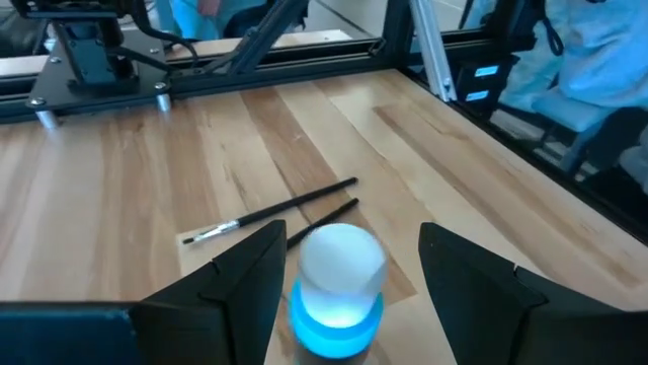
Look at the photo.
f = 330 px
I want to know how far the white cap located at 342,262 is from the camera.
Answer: The white cap located at 342,262 has a depth from the camera of 101 mm.
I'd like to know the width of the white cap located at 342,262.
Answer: A gripper closing on the white cap located at 342,262 needs an opening of about 27 mm.
